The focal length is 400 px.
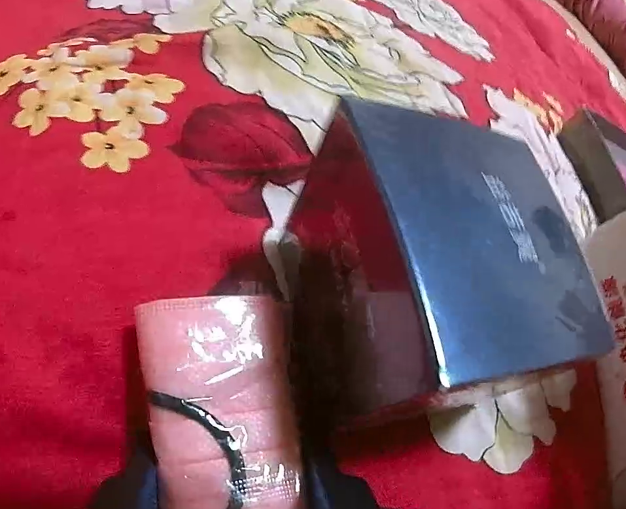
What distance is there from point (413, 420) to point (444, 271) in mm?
78

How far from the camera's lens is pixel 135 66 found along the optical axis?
0.152 meters

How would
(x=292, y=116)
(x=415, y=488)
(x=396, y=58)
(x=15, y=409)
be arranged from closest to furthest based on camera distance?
(x=15, y=409) < (x=415, y=488) < (x=292, y=116) < (x=396, y=58)

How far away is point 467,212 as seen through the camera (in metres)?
0.089

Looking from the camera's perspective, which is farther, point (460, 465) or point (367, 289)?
point (460, 465)

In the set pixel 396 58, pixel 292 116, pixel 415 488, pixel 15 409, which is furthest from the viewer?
pixel 396 58

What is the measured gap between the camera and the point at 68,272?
105 millimetres

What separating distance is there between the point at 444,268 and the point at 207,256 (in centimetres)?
7.8

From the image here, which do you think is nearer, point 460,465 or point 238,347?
point 238,347

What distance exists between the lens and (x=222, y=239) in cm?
13.2

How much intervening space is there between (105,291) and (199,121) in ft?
0.253

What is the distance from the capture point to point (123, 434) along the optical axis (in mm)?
92

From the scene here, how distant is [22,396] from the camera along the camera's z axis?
8.5cm

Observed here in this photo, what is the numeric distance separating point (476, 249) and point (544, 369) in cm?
3.0

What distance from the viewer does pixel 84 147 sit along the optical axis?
12.6 cm

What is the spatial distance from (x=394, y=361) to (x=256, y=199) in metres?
0.086

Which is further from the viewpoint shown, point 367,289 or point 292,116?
point 292,116

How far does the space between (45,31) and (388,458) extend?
10.10 inches

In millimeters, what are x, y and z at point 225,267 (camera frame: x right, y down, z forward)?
(-28, 4, 129)

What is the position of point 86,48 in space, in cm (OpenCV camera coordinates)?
(-9.7, -10.3, 14.9)

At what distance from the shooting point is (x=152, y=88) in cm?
14.8

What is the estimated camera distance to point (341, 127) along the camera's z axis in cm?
9.6

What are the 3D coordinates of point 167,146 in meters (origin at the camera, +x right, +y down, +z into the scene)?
(-0.051, -0.041, 0.138)
